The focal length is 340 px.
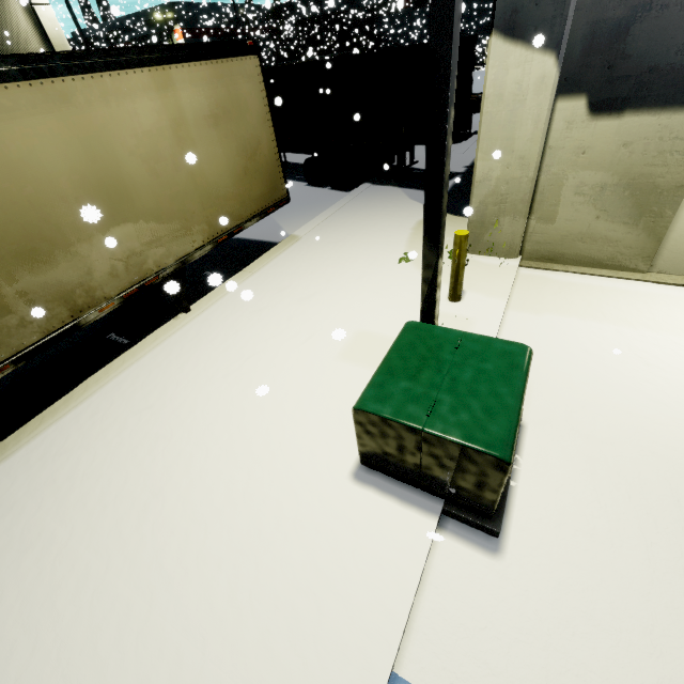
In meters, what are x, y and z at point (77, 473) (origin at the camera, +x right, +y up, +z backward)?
(-3.08, -1.54, -3.98)

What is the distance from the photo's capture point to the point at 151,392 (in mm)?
4898

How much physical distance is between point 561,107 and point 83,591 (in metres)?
8.22

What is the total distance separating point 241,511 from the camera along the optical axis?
3.41 metres

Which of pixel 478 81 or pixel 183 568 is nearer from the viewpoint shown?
pixel 183 568

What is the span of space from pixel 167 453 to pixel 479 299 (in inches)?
199

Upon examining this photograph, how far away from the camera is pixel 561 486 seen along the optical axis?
11.0 ft

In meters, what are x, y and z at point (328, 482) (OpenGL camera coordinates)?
(-0.14, -1.45, -3.53)

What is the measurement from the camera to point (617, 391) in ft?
13.6

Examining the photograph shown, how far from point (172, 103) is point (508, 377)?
5.96 metres

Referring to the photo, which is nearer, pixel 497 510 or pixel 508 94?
pixel 497 510

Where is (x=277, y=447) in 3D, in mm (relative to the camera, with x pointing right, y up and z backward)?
(-744, -1211, -3934)

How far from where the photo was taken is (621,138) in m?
4.99

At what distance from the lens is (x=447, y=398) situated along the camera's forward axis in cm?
296

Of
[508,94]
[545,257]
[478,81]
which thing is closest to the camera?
[508,94]

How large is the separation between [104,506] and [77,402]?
198cm

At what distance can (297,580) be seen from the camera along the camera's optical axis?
2893mm

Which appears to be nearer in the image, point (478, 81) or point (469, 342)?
point (469, 342)

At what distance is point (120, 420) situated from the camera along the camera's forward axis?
455 centimetres

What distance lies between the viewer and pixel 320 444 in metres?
3.91

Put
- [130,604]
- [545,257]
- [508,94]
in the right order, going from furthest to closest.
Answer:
[545,257] > [508,94] > [130,604]

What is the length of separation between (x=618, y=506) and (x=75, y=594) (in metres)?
4.96

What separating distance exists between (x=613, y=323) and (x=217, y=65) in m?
7.43
